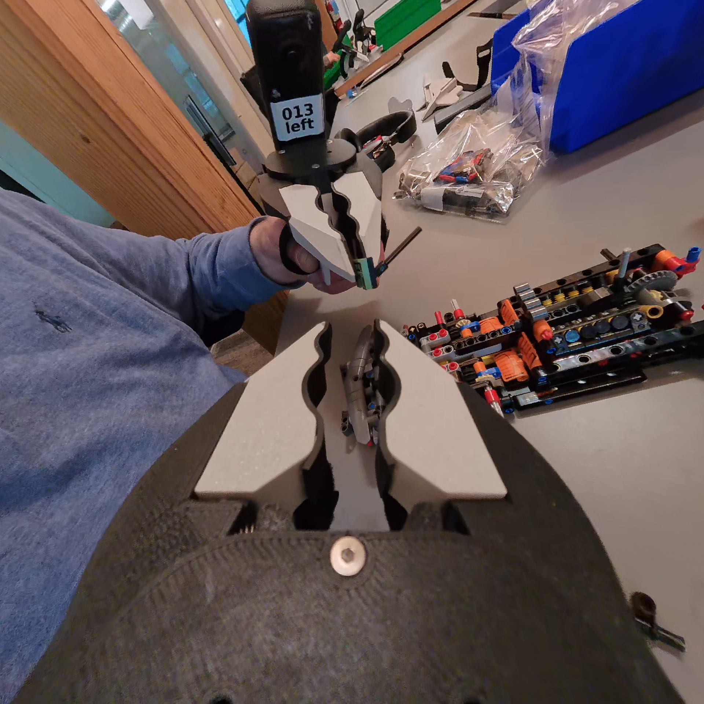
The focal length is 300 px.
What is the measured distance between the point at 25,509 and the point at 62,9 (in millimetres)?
654

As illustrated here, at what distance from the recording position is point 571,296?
0.199 m

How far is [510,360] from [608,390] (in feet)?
0.185

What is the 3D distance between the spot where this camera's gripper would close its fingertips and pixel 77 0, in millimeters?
704

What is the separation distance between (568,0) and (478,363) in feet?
1.606

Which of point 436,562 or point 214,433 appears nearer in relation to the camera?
point 436,562

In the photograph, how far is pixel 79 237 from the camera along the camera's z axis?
0.317 metres

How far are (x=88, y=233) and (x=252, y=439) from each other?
397mm

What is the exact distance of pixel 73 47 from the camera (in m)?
0.410

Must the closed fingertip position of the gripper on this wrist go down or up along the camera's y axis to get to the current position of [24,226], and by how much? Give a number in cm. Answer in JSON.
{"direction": "up", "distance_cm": 10.2}

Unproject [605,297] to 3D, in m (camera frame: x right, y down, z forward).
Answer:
(0.153, -0.033, 0.179)

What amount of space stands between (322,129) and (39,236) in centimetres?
27.9

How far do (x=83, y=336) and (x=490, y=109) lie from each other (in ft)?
1.862

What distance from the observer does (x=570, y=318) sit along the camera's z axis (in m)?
0.193

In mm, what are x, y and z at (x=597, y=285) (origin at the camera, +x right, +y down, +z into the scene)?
(162, -44, 195)

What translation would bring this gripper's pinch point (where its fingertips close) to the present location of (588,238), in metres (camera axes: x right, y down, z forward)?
(0.204, -0.083, 0.104)

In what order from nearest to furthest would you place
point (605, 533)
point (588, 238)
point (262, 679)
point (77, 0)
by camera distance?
point (262, 679) → point (605, 533) → point (588, 238) → point (77, 0)

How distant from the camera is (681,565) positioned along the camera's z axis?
0.430 feet

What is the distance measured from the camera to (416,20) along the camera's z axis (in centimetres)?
129.0

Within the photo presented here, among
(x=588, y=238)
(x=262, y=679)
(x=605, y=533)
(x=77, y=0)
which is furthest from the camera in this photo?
(x=77, y=0)

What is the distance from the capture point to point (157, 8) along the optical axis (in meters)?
2.950

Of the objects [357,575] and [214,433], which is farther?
[214,433]

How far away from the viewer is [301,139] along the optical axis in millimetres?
244

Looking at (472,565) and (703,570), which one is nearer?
(472,565)

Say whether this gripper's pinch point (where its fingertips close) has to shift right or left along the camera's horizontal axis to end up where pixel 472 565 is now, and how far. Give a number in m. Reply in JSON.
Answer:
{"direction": "right", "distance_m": 0.019}

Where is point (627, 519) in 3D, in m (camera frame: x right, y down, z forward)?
(0.138, 0.084, 0.148)

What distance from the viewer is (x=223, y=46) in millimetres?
3757
